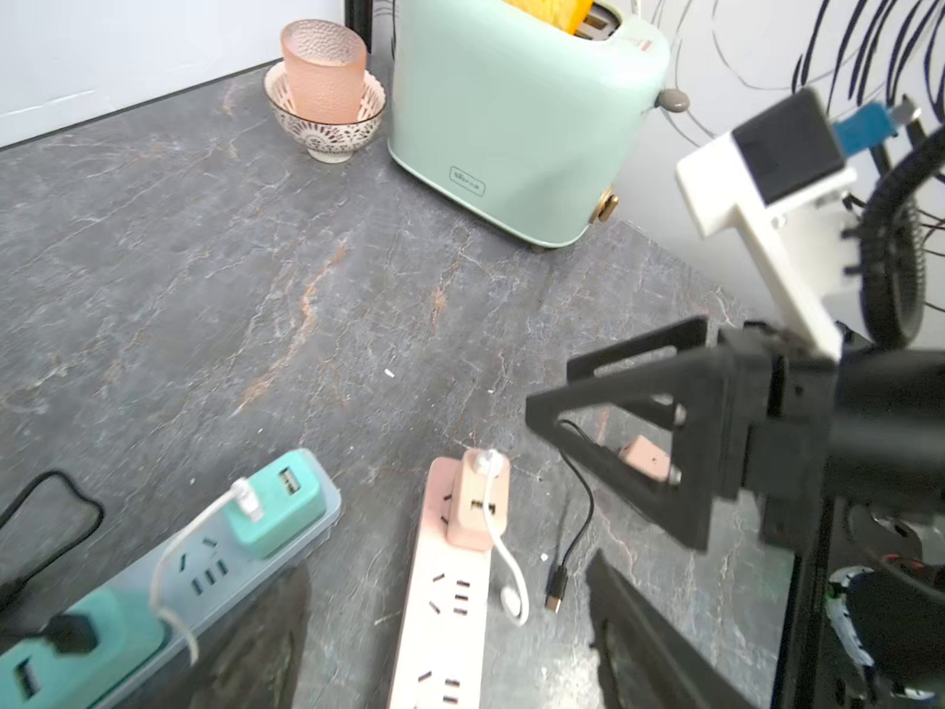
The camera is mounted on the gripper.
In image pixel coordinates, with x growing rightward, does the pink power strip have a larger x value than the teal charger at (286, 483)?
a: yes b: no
a: yes
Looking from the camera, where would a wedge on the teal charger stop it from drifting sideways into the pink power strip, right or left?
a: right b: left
a: right
